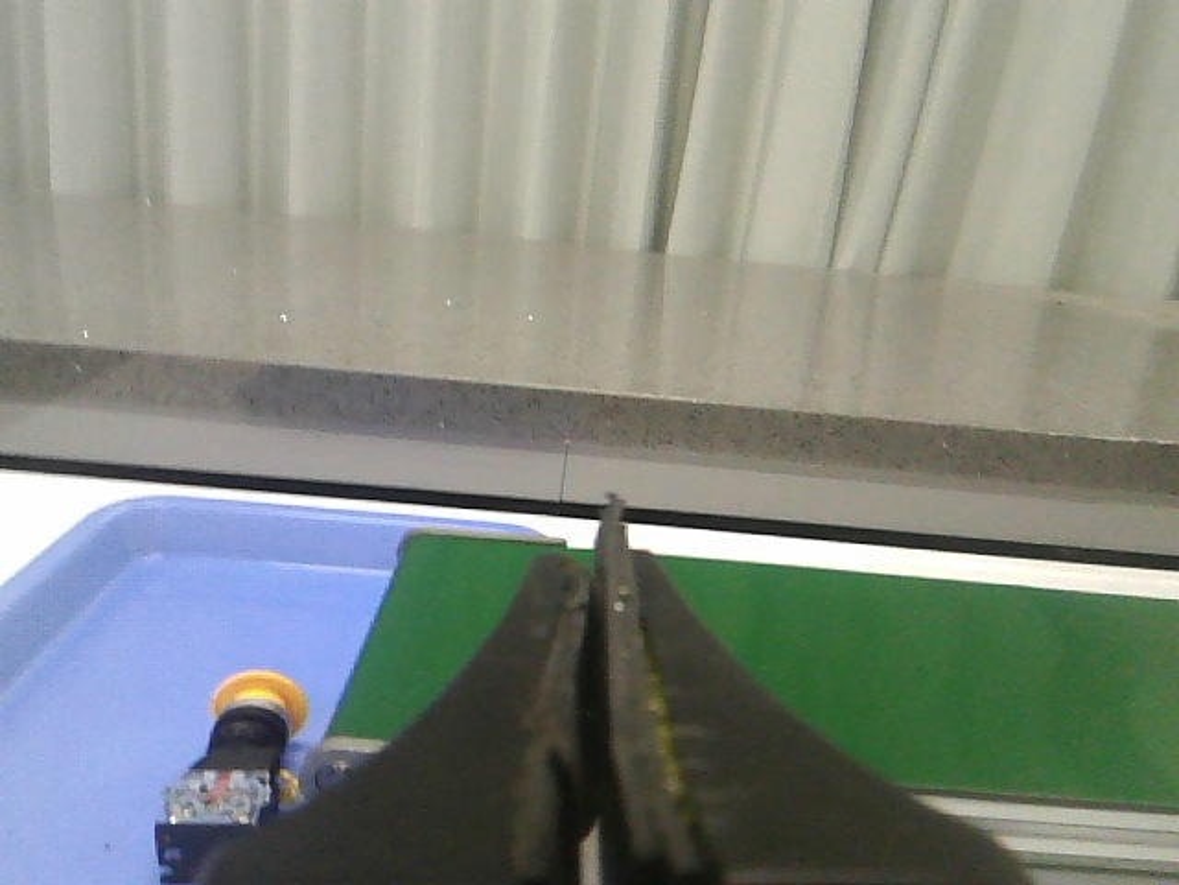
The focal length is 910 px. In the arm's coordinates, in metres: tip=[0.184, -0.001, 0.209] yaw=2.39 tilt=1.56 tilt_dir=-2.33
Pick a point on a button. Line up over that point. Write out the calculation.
Button: pixel (236, 767)
Where the gripper would land: below the image
Gap right in the image ≈ -0.104 m
Gap up in the image ≈ 0.174 m
Image right, in the arm's axes = (cos(yaw), sin(yaw)) = (cos(2.39), sin(2.39)) = (-0.731, 0.683)
Image up, in the arm's axes = (-sin(yaw), cos(yaw)) = (-0.683, -0.731)
Move = gap right × image right + gap up × image up = -0.104 × (-0.731, 0.683) + 0.174 × (-0.683, -0.731) = (-0.043, -0.198) m
Goal = tip + move = (0.184, -0.001) + (-0.043, -0.198) = (0.141, -0.199) m
Distance to move = √((-0.043)² + (-0.198)²) = 0.203 m
Lined up already (within 0.02 m)? 0.203 ≥ 0.02, so no
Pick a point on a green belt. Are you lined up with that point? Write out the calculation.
Green belt: pixel (885, 655)
Where the gripper would land: below the image
Gap right in the image ≈ 0.148 m
Gap up in the image ≈ 0.224 m
Image right, in the arm's axes = (cos(yaw), sin(yaw)) = (cos(2.39), sin(2.39)) = (-0.731, 0.683)
Image up, in the arm's axes = (-sin(yaw), cos(yaw)) = (-0.683, -0.731)
Move = gap right × image right + gap up × image up = 0.148 × (-0.731, 0.683) + 0.224 × (-0.683, -0.731) = (-0.261, -0.063) m
Goal = tip + move = (0.184, -0.001) + (-0.261, -0.063) = (-0.077, -0.064) m
Distance to move = √((-0.261)² + (-0.063)²) = 0.268 m
Lined up (within 0.02 m)? 0.268 ≥ 0.02, so no
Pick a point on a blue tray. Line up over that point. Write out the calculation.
Blue tray: pixel (113, 629)
Where the gripper would land: below the image
Gap right in the image ≈ -0.204 m
Gap up in the image ≈ 0.292 m
Image right, in the arm's axes = (cos(yaw), sin(yaw)) = (cos(2.39), sin(2.39)) = (-0.731, 0.683)
Image up, in the arm's axes = (-sin(yaw), cos(yaw)) = (-0.683, -0.731)
Move = gap right × image right + gap up × image up = -0.204 × (-0.731, 0.683) + 0.292 × (-0.683, -0.731) = (-0.050, -0.353) m
Goal = tip + move = (0.184, -0.001) + (-0.050, -0.353) = (0.134, -0.354) m
Distance to move = √((-0.050)² + (-0.353)²) = 0.357 m
Lined up already (within 0.02 m)? 0.357 ≥ 0.02, so no
